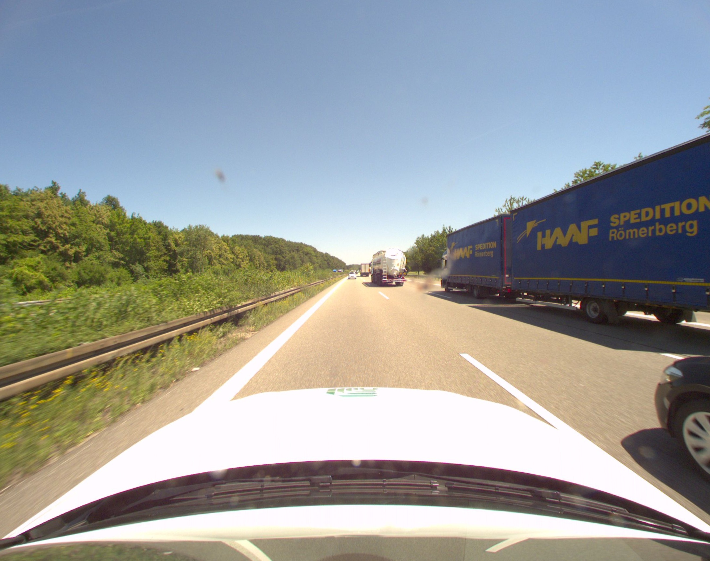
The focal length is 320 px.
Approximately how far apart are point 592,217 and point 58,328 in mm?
11556

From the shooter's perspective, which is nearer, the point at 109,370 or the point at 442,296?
the point at 109,370

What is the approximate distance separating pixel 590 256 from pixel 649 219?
6.03 feet

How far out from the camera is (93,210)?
150 feet

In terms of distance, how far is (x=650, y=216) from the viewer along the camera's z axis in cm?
709

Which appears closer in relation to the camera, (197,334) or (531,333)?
(197,334)

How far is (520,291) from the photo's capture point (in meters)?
13.1

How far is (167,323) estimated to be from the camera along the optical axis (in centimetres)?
524

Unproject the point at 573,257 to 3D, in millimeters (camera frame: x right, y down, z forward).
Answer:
(6499, -681, 9538)

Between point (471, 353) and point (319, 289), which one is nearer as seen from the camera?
point (471, 353)

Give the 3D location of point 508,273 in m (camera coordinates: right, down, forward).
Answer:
(6.44, -0.30, 13.49)

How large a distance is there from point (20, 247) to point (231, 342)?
4818 cm

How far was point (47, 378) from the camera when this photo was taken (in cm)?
322

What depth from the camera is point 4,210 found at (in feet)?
105

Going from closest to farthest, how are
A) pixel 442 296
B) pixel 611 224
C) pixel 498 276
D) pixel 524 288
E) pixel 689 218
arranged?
pixel 689 218
pixel 611 224
pixel 524 288
pixel 498 276
pixel 442 296

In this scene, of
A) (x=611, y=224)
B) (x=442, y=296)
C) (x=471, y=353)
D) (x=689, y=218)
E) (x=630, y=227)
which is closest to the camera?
(x=471, y=353)

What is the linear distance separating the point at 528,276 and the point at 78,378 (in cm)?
1278

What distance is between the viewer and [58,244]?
123ft

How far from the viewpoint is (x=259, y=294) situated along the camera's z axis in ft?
35.3

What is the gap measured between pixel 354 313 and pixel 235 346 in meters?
5.34

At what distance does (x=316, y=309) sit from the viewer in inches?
502

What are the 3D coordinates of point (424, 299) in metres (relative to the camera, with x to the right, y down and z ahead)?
(3.62, 0.98, 16.86)

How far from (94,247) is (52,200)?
713 centimetres
